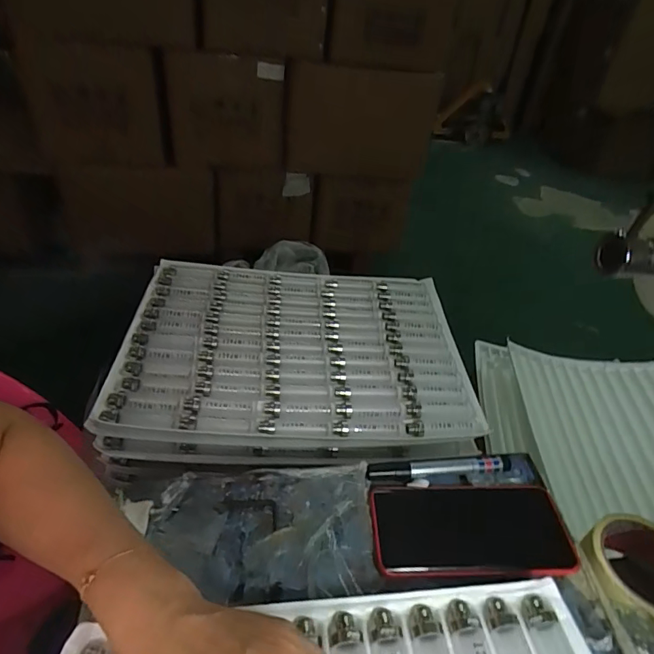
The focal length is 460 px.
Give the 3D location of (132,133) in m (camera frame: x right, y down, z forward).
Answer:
(-0.608, -0.603, 1.429)

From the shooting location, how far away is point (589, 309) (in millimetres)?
1641

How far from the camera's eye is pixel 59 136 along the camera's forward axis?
1459 millimetres

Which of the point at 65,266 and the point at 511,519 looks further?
the point at 65,266

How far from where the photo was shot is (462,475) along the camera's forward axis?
17.00 inches

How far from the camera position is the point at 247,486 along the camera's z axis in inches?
16.43

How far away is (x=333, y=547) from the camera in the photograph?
14.85 inches

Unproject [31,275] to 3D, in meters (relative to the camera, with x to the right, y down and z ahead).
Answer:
(-1.154, -0.203, 1.789)

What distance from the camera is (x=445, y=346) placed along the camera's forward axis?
66.7 centimetres

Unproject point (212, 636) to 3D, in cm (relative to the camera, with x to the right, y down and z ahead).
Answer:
(-5.7, 15.4, 22.8)

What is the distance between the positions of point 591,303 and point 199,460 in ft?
5.089

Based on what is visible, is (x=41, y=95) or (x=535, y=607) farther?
(x=41, y=95)

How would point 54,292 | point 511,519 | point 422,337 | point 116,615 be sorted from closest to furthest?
point 116,615 → point 511,519 → point 422,337 → point 54,292

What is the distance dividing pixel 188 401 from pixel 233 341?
0.114m

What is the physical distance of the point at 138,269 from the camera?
1.703 meters

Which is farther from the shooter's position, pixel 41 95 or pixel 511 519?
pixel 41 95

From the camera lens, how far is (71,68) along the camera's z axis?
1318 mm

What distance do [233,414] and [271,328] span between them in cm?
17.0

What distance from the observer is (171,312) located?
2.151ft

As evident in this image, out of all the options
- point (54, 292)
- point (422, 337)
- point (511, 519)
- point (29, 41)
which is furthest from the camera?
point (54, 292)

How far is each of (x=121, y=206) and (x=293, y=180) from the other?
1.969ft

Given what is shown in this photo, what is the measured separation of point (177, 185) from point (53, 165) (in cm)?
42.8

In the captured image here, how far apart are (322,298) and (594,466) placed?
0.731m
